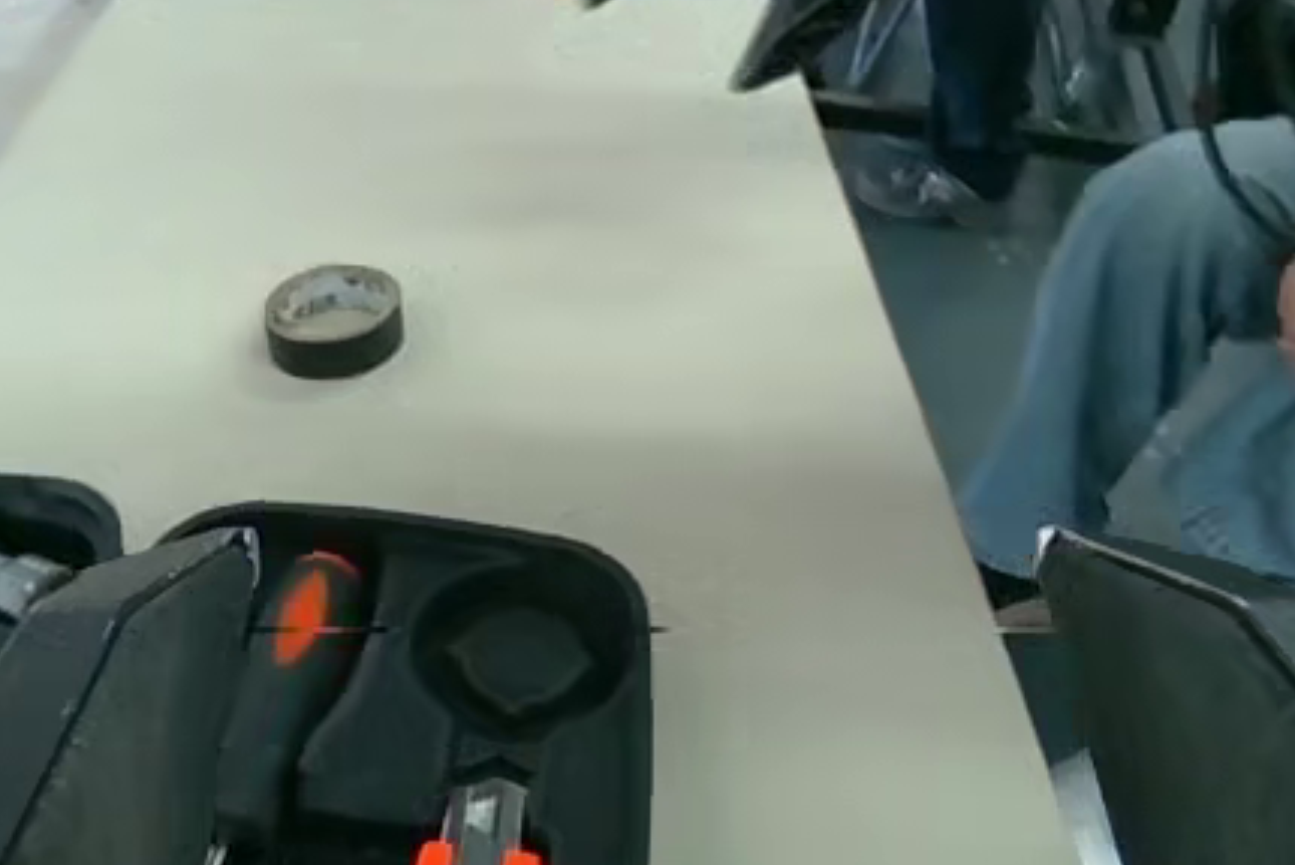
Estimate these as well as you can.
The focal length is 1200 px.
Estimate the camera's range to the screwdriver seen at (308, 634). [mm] 305 millimeters.
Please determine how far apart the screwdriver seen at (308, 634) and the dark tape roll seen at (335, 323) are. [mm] 162 millimeters.
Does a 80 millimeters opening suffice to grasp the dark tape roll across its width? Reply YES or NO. YES.
